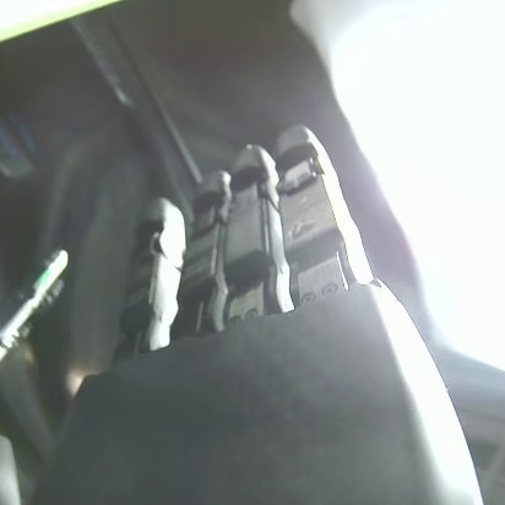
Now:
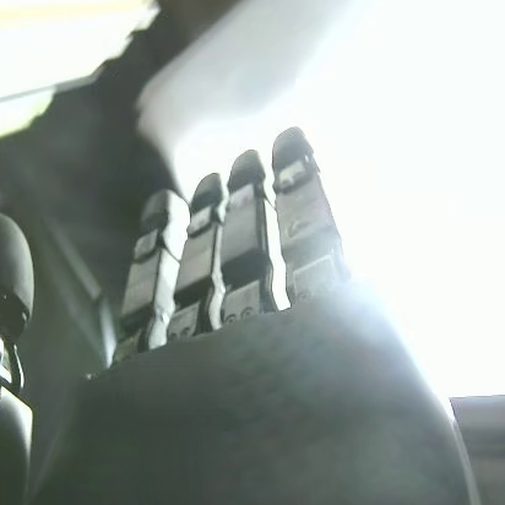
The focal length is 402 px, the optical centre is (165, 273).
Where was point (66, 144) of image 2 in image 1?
[199, 40]
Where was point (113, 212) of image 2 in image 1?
[244, 125]
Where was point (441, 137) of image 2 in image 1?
out of view
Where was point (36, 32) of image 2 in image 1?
out of view
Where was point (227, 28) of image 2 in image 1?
out of view
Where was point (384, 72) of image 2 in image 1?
out of view
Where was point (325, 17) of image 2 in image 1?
out of view
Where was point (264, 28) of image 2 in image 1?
out of view
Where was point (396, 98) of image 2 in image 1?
out of view
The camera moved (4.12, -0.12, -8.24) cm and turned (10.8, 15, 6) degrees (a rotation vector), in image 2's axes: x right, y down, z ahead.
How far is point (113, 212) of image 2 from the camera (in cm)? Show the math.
In image 1: (244, 125)
Lens distortion: small
Without the rotation = (244, 125) rotated by (-10.8, -15, -6) degrees = (125, 206)
Parallax in x = 125 - 113 = 12 px
Pixels from centre = 125 - 165 = -40 px
Depth = (focal length * move right - pixels from centre * move ahead) / parallax = (402 * 4.12 - (-40) * (-8.24)) / 12 = (1656.24 - 329.6) / 12 = 1326.64 / 12 = 110.6 cm
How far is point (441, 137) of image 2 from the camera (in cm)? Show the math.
In image 1: out of view, so can't triangulate
Depth by eye ≈ 64.7 cm
